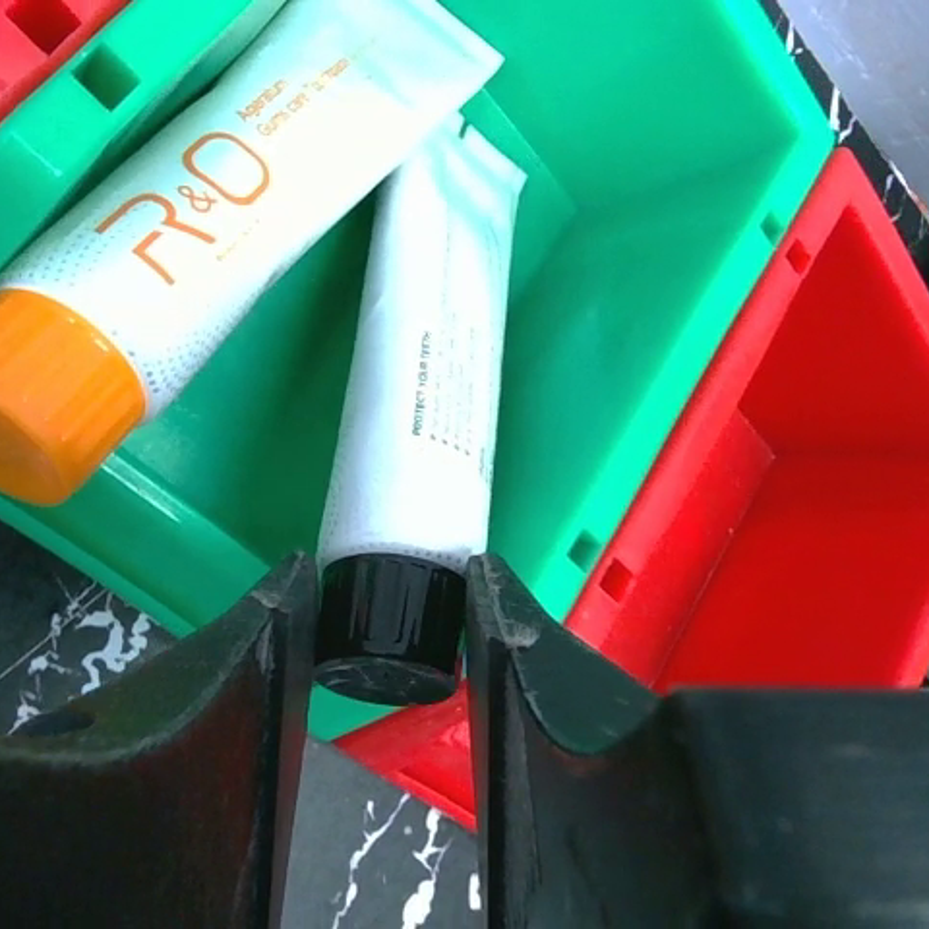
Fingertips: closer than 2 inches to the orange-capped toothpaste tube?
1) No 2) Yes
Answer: 1
